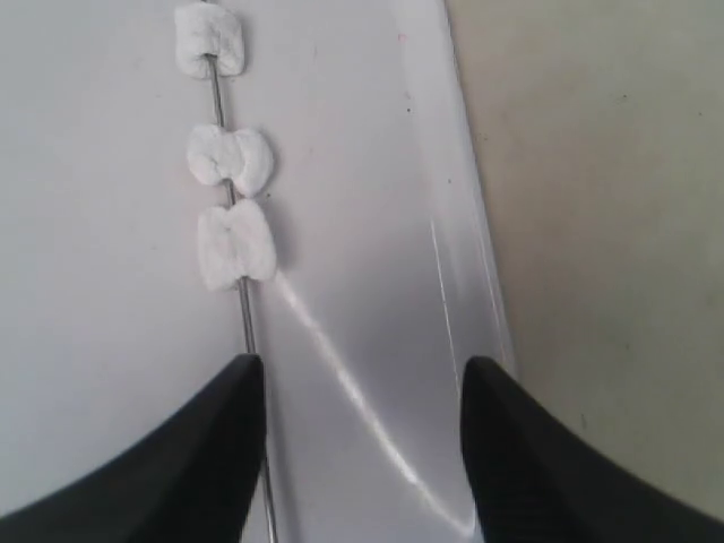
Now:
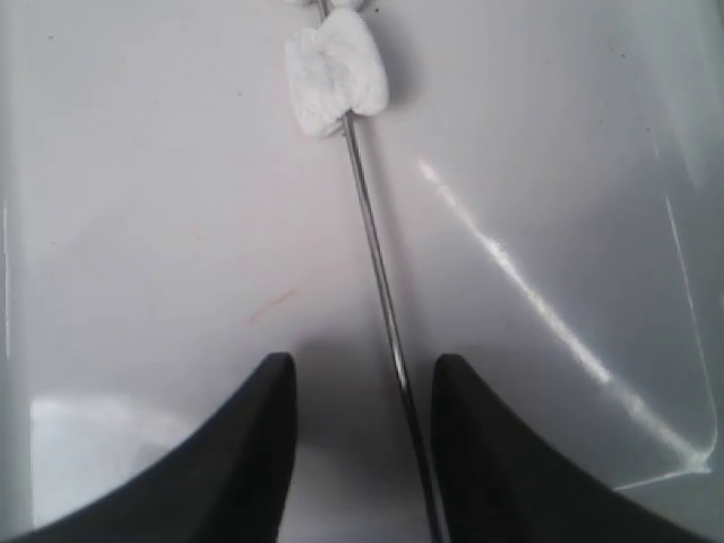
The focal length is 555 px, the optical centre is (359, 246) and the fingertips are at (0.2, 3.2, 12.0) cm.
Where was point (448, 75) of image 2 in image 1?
[317, 247]
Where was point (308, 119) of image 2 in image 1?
[212, 278]
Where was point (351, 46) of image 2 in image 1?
[251, 230]
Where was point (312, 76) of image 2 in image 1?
[219, 246]
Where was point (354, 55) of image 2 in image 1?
[253, 237]
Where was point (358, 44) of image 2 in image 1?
[257, 230]
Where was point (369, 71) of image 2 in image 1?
[263, 250]
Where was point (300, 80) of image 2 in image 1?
[208, 248]
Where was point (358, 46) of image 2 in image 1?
[257, 231]
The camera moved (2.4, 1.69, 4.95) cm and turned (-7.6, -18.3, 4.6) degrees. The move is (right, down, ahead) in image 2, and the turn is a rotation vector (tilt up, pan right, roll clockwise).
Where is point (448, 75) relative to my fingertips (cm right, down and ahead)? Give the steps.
Match in image 1: (317, 247)
Lens distortion: small
Without the rotation = (317, 247) rotated by (7.6, 18.3, -4.6) degrees = (495, 168)
Parallax in y = 168 - 75 = 93 px
Pixels from centre = 168 - 246 = -78 px
Depth = (focal length · move down - pixels from centre · move ahead) / parallax = (555 · 1.69 - (-78) · 4.95) / 93 = (937.95 - (-386.1)) / 93 = 1324.05 / 93 = 14.2 cm
Right of the camera = (x - centre x) · depth / focal length = (448 - 359) · 14.2 / 555 = 2.3 cm
Down from the camera = (y - centre y) · depth / focal length = (75 - 246) · 14.2 / 555 = -4.4 cm
Offset = (right, down, depth) - fingertips = (2.3, -4.4, 14.2) - (0.2, 3.2, 12.0) = (2.1, -7.6, 2.2) cm
Between the fingers? no
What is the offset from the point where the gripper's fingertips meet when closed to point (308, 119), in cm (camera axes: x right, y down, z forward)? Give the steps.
Match in image 1: (212, 278)
Lens distortion: small
Without the rotation = (212, 278) rotated by (7.6, 18.3, -4.6) degrees = (393, 208)
Parallax in y = 208 - 119 = 89 px
Pixels from centre = 208 - 246 = -38 px
Depth = (focal length · move down - pixels from centre · move ahead) / parallax = (555 · 1.69 - (-38) · 4.95) / 89 = (937.95 - (-188.1)) / 89 = 1126.05 / 89 = 12.7 cm
Right of the camera = (x - centre x) · depth / focal length = (308 - 359) · 12.7 / 555 = -1.2 cm
Down from the camera = (y - centre y) · depth / focal length = (119 - 246) · 12.7 / 555 = -2.9 cm
Offset = (right, down, depth) - fingertips = (-1.2, -2.9, 12.7) - (0.2, 3.2, 12.0) = (-1.4, -6.1, 0.7) cm
Between the fingers? no
